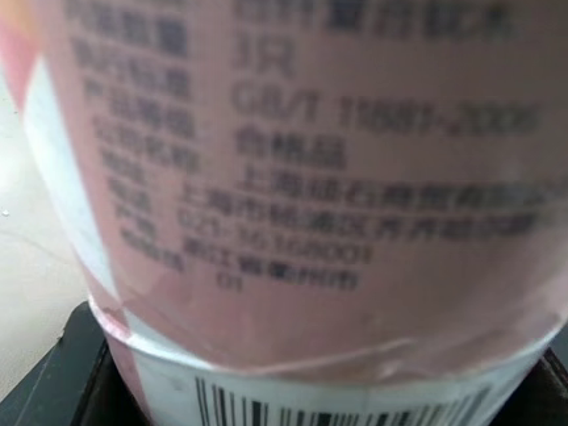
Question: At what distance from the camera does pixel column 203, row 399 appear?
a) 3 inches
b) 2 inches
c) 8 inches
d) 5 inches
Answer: b

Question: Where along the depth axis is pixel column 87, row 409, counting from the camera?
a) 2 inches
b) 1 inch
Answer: a

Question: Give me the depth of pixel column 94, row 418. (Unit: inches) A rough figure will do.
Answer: 2 inches

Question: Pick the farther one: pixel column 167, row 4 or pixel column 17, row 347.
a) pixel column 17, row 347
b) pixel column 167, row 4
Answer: a

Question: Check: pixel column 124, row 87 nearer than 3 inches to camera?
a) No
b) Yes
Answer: b

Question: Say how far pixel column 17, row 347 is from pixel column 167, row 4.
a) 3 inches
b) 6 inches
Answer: a

